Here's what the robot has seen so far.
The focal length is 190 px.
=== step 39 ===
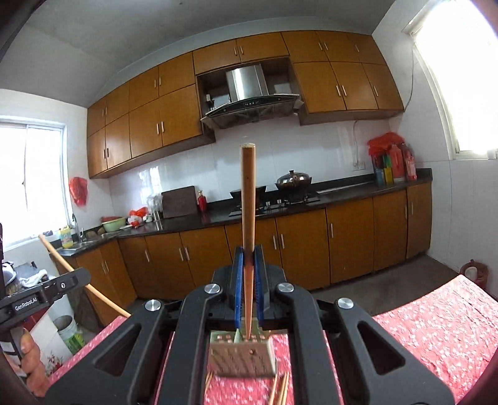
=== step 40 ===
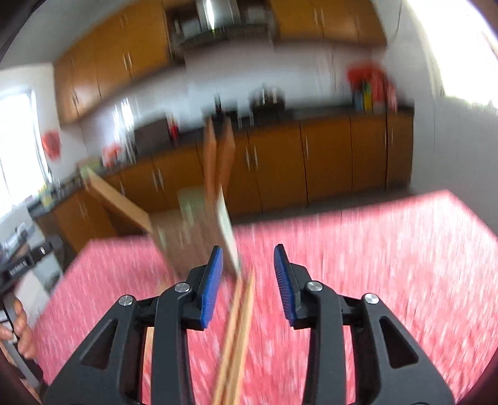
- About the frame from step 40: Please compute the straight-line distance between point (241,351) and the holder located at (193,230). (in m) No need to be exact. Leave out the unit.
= 0.2
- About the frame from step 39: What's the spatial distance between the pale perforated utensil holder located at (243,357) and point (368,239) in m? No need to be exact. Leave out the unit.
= 1.4
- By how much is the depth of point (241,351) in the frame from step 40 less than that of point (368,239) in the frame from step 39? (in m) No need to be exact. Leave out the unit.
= 1.1
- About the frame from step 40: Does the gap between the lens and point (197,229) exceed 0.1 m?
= Yes
